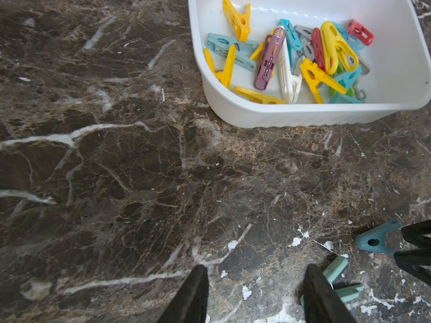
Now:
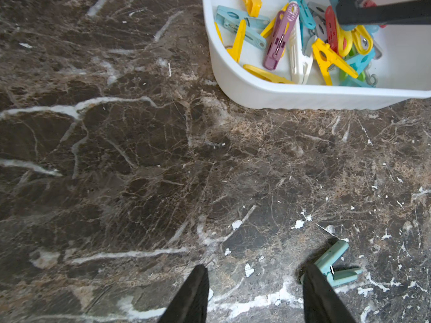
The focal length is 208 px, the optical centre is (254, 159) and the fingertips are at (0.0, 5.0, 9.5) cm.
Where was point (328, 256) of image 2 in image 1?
[328, 273]
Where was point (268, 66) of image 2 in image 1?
[259, 87]
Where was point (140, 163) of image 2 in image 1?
[134, 187]
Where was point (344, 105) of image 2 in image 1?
[334, 120]
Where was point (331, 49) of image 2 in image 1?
[319, 68]
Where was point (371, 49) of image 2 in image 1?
[358, 66]
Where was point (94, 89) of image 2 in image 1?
[90, 117]
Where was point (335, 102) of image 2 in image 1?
[324, 118]
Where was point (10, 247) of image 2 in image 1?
[1, 279]
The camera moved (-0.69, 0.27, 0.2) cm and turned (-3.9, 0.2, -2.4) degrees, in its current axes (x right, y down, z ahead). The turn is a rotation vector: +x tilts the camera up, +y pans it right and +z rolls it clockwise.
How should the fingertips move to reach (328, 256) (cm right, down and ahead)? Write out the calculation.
Same point in image 1: (328, 273)
Lens distortion: small
Without the rotation = (328, 273) rotated by (3.9, -0.2, 2.4) degrees = (320, 258)
Shift in x = 320 − 328 = -8 px, too small to triangulate
Depth by eye ≈ 19.9 cm
Right of the camera ≈ 7.1 cm
Down from the camera ≈ 8.7 cm
From the fingertips = (right, down, depth) − fingertips = (7.1, 8.7, 19.9) − (0.0, 5.0, 9.5) = (7.1, 3.7, 10.4) cm
Would the fingertips close on that exact spot? no
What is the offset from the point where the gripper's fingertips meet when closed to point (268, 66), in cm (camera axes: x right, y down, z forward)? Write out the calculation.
Same point in image 1: (259, 87)
Lens distortion: small
Without the rotation = (259, 87) rotated by (3.9, -0.2, 2.4) degrees = (262, 71)
Shift in x = 262 − 268 = -6 px, too small to triangulate
Depth by eye ≈ 21.0 cm
Right of the camera ≈ 1.4 cm
Down from the camera ≈ -8.8 cm
From the fingertips = (right, down, depth) − fingertips = (1.4, -8.8, 21.0) − (0.0, 5.0, 9.5) = (1.4, -13.8, 11.5) cm
Would the fingertips close on that exact spot? no
